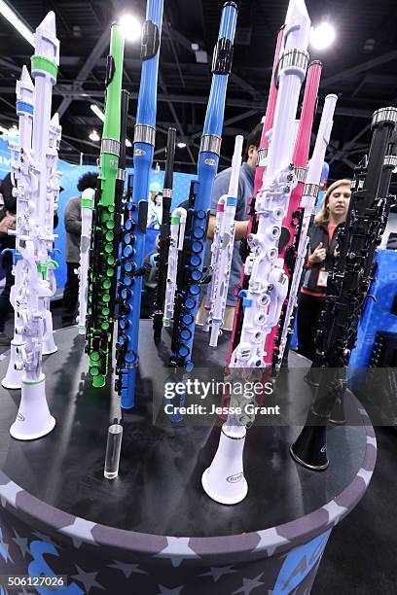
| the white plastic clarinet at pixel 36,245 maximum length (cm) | 62.3 |
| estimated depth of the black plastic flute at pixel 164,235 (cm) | 81.5 |
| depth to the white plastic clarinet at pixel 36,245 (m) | 0.531 |
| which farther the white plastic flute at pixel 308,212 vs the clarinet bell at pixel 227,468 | white plastic flute |
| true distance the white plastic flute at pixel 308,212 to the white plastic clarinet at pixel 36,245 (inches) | 21.2 |
